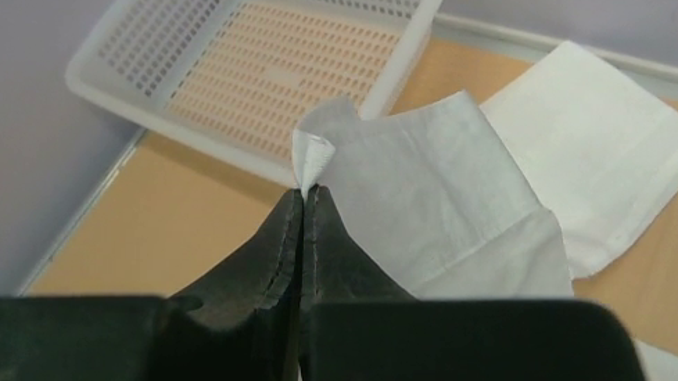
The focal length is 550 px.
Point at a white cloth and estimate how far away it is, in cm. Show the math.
Pixel: (603, 150)
Edges: (535, 64), (654, 219)
Span in the image = sqrt((654 - 535)^2 + (219 - 64)^2) = 195 px
Real span ≈ 16.6 cm
Depth = focal length * real span / span in the image = 550 * 16.6 / 195 = 46.8 cm
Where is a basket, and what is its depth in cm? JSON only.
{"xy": [258, 18], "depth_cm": 66.2}
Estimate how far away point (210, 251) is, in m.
0.52
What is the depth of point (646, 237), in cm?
39.7
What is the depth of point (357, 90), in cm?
55.2
